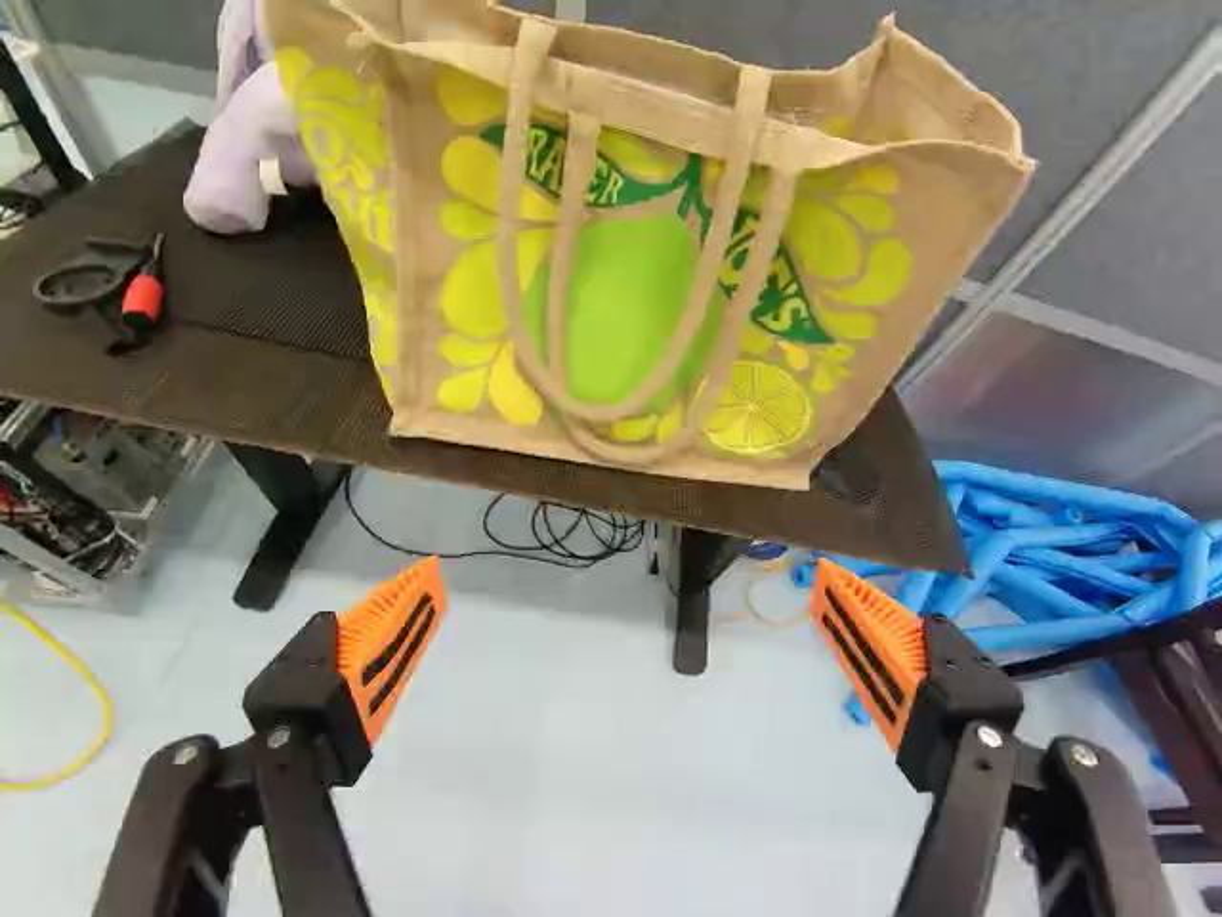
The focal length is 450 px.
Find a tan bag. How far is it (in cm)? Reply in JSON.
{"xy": [642, 253], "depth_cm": 36.3}
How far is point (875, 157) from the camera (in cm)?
26.9
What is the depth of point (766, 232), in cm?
31.0
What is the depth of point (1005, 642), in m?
0.977
